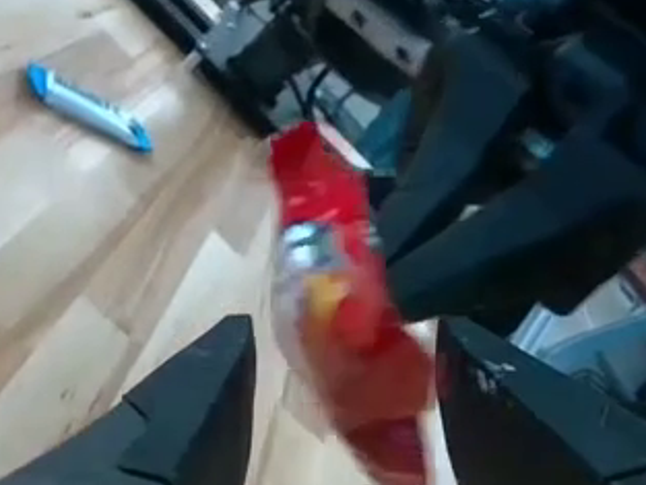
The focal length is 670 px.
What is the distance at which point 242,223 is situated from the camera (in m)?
0.515

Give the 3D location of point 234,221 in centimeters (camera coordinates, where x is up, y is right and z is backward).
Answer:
(1.6, -6.8, -50.9)

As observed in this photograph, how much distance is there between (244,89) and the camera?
24.98 inches

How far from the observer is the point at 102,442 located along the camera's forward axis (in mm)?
64

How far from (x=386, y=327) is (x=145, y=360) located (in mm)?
254

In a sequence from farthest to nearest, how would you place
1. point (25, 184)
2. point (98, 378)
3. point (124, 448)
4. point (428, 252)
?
point (25, 184) → point (98, 378) → point (428, 252) → point (124, 448)

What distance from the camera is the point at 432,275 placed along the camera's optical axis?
0.515ft

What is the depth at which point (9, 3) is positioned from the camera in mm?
451

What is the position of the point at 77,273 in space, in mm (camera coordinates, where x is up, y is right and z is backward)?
(-16, -130, -348)

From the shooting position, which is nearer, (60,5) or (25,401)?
(25,401)

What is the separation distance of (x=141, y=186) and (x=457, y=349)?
0.381 metres

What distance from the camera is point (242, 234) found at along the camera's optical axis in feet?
1.662

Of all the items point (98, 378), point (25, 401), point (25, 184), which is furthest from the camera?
point (25, 184)

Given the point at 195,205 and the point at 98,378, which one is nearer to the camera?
the point at 98,378

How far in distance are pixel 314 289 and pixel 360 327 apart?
1.0 cm

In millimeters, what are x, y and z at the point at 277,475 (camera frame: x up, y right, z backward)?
(-130, -26, -374)

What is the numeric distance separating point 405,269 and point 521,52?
0.070 meters

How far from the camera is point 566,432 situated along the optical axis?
68 millimetres

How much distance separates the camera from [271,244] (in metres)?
0.532

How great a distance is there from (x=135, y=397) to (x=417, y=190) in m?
0.108

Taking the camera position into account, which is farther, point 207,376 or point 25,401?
point 25,401

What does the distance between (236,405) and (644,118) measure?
0.138 metres

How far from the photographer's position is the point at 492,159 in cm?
17.7
